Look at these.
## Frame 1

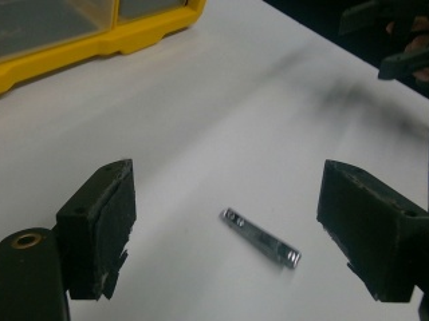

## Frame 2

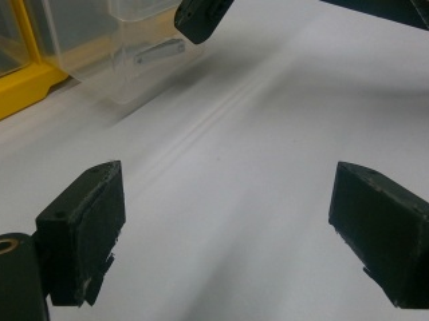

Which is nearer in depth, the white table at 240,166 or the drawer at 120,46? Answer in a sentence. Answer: When the white table at 240,166 and the drawer at 120,46 are compared by distance to the camera, the closer is the drawer.
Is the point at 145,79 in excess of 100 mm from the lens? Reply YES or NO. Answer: YES.
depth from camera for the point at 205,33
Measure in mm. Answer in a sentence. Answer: From the lens, the point at 205,33 is about 201 mm away.
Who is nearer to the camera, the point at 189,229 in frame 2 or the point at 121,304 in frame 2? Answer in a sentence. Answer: The point at 189,229 in frame 2 and the point at 121,304 in frame 2 differ in depth, and the closer of them is the point at 121,304 in frame 2.
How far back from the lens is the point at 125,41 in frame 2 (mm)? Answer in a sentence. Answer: Seen from the camera, the point at 125,41 in frame 2 lies at a depth of 196 mm.
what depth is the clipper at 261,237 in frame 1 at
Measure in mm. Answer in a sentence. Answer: The z-distance from the camera to the clipper at 261,237 in frame 1 is 198 mm.
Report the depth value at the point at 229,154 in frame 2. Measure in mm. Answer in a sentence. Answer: The range from the camera to the point at 229,154 in frame 2 is 235 mm.
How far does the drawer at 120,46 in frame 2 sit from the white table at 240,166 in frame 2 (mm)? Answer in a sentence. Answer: Going straight from the white table at 240,166 in frame 2 to the drawer at 120,46 in frame 2 covers 123 mm.
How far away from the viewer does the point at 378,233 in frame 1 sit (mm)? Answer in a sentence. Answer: Measured from the camera, the point at 378,233 in frame 1 is 76 mm away.
